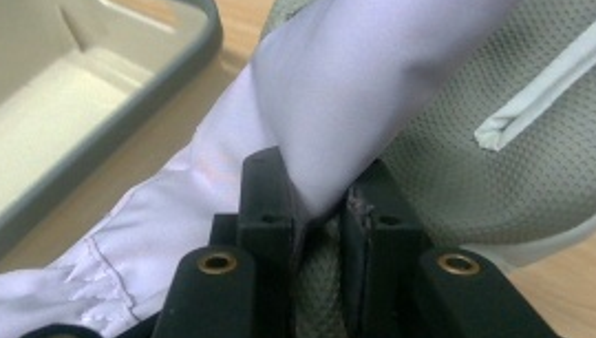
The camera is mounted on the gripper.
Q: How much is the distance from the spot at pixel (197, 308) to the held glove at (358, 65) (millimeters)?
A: Measured point to point, the spot at pixel (197, 308) and the held glove at (358, 65) are 46 mm apart.
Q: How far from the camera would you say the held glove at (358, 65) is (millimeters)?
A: Judging by eye, the held glove at (358, 65) is 80 mm from the camera.
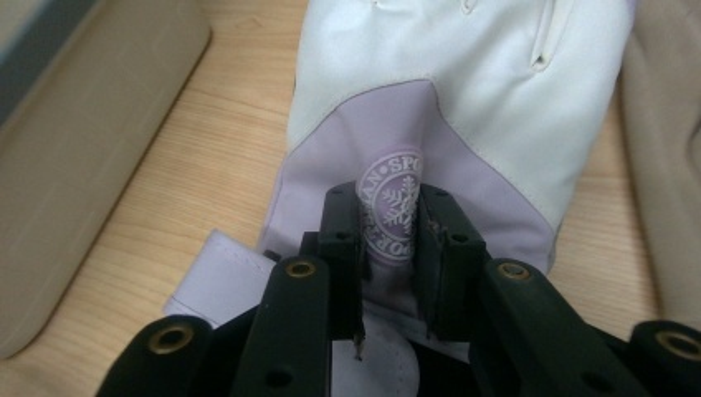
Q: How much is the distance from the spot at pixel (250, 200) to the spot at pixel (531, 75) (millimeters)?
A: Measured point to point, the spot at pixel (250, 200) and the spot at pixel (531, 75) are 148 mm apart.
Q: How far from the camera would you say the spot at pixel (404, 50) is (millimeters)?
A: Judging by eye, the spot at pixel (404, 50) is 89 mm from the camera.
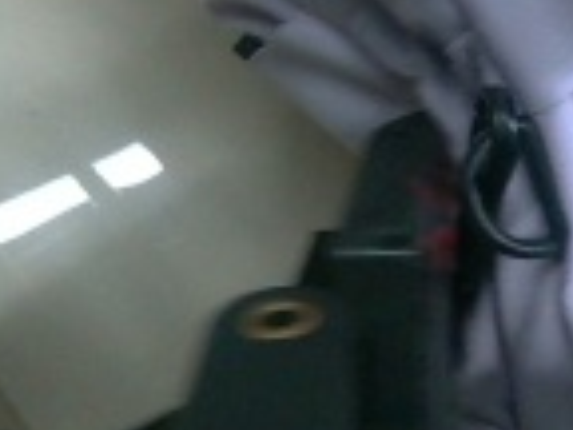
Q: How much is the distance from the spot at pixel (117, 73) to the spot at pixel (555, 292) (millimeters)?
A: Measured point to point, the spot at pixel (117, 73) and the spot at pixel (555, 292) are 126 mm apart.
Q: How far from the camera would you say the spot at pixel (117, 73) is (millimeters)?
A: Judging by eye, the spot at pixel (117, 73) is 189 mm from the camera.
